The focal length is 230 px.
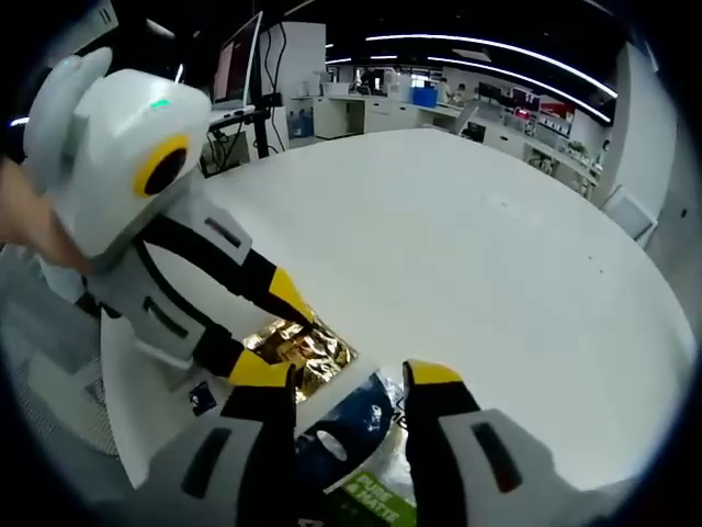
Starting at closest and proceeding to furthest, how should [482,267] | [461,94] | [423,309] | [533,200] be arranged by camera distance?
[423,309] → [482,267] → [533,200] → [461,94]

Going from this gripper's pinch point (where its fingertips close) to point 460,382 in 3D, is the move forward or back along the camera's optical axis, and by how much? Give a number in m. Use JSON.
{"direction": "back", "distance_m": 0.055}

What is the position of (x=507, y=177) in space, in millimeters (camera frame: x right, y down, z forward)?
(402, -216, 458)

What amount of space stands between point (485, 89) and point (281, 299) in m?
5.22

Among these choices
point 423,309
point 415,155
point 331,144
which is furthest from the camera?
point 331,144

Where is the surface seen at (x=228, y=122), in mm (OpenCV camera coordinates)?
(-266, -307, 388)

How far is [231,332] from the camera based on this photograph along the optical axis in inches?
6.47

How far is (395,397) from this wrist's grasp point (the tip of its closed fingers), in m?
0.04

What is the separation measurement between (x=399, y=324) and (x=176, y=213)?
172mm

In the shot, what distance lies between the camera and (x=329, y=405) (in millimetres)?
127

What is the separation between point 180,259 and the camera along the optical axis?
0.23 m

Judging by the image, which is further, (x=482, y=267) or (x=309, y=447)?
(x=482, y=267)

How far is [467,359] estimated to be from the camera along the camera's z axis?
5.79 inches

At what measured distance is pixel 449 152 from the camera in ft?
1.85

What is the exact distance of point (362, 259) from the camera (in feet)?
0.75

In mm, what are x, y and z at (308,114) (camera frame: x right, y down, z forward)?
(-686, -2484, 3279)

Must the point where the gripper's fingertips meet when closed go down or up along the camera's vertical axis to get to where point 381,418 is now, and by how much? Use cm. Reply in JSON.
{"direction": "down", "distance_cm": 4.1}

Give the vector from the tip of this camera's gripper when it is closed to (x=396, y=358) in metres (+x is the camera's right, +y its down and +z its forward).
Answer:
(0.022, 0.013, 0.025)

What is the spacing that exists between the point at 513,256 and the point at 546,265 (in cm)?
5.9

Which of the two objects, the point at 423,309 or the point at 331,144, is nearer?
the point at 423,309

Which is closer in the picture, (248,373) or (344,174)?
(248,373)

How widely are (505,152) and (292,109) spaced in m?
3.37

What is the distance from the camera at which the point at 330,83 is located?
2.79 meters

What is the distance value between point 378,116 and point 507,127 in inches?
62.54

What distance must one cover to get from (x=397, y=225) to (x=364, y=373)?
182 millimetres

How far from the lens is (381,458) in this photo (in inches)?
3.83

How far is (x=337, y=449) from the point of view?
4.04 inches
